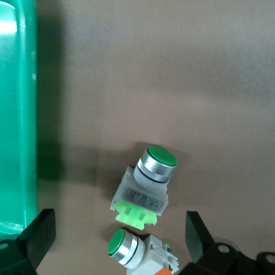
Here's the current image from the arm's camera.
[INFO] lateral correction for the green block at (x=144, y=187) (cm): 1.8 right
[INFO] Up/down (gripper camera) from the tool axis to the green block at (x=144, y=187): up
